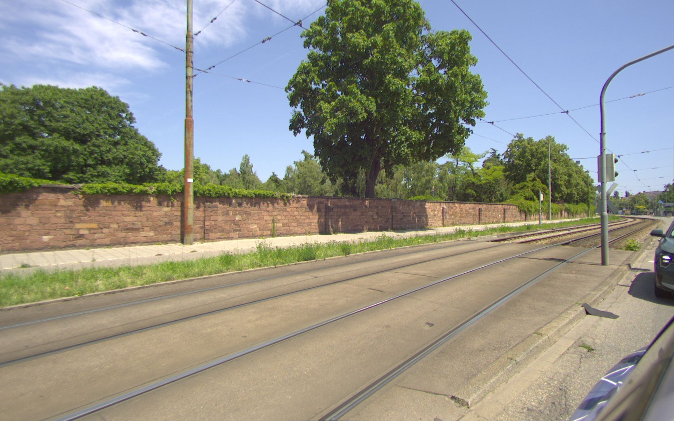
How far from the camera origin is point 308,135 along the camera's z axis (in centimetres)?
2068

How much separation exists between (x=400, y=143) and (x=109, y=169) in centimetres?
3866

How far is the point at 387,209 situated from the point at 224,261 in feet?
51.5

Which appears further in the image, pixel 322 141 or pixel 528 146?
pixel 528 146

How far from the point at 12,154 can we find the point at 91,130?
10.2 meters

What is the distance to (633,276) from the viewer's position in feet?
27.2

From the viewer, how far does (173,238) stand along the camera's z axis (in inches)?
522

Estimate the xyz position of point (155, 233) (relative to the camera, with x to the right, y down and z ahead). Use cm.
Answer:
(-651, 94, 1280)

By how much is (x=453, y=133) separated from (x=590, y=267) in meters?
13.5

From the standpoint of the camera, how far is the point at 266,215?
16261 millimetres

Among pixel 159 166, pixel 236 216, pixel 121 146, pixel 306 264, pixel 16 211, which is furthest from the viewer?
pixel 159 166

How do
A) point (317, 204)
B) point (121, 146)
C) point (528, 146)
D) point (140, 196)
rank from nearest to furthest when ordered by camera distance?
point (140, 196) → point (317, 204) → point (121, 146) → point (528, 146)

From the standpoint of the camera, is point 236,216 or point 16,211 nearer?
point 16,211

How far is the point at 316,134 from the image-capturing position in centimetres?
2069

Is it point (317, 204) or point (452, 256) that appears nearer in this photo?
point (452, 256)

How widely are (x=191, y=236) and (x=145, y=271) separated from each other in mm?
5698

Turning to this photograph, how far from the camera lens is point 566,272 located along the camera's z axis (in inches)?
317

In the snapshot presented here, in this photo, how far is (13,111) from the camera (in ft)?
126

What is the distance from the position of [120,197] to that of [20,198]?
8.40 ft

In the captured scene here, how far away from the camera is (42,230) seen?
34.6 feet

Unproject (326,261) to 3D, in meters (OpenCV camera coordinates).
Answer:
(-0.16, 1.51, 9.93)

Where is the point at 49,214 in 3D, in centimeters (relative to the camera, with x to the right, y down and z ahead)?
(-865, 24, 1067)

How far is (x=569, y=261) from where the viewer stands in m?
9.90
